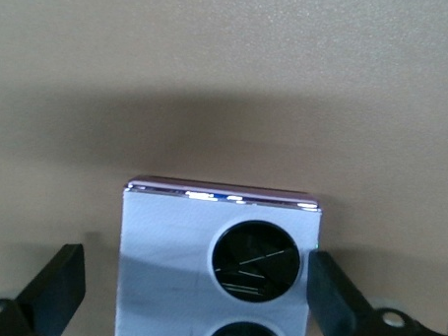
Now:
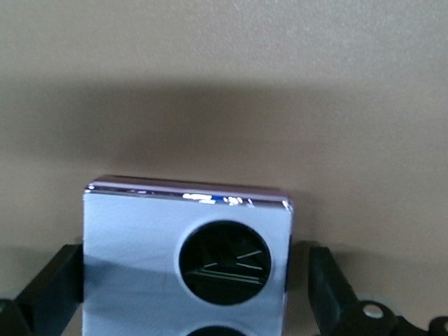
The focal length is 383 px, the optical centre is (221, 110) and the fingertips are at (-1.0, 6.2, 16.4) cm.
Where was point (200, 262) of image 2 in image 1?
[232, 260]
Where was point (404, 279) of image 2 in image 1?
[427, 279]
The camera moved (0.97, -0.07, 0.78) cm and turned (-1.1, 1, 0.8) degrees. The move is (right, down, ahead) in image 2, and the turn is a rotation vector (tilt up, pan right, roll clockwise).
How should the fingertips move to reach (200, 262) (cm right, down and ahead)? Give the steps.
In image 1: (232, 260)
Lens distortion: small
Corrected for the turn = (232, 260) rotated by (1.1, -1, -0.8) degrees = (227, 251)
Parallax in x = 227 - 200 = 27 px
Pixels from centre = 227 - 221 = 6 px
Depth = (focal length * move right - pixels from centre * move ahead) / parallax = (383 * 0.97 - 6 * 0.78) / 27 = (371.51 - 4.68) / 27 = 366.83 / 27 = 13.6 cm
Right of the camera = (x - centre x) * depth / focal length = (200 - 221) * 13.6 / 383 = -0.7 cm
Down from the camera = (y - centre y) * depth / focal length = (262 - 110) * 13.6 / 383 = 5.4 cm
Offset = (right, down, depth) - fingertips = (-0.7, 5.4, 13.6) - (-1.0, 6.2, 16.4) = (0.3, -0.8, -2.8) cm
If I closed now, would that point be between the fingertips? maybe
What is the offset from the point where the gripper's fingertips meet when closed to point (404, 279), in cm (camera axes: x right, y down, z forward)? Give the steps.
In image 1: (427, 279)
Lens distortion: small, but the point shifts too little to triangulate reliably
Depth: about 14.4 cm
Right of the camera = (x - centre x) * depth / focal length = (404 - 221) * 14.4 / 383 = 6.9 cm
Down from the camera = (y - centre y) * depth / focal length = (279 - 110) * 14.4 / 383 = 6.4 cm
Offset = (right, down, depth) - fingertips = (6.9, 6.4, 14.4) - (-1.0, 6.2, 16.4) = (7.9, 0.2, -2.0) cm
If I closed now, would that point be between the fingertips? no
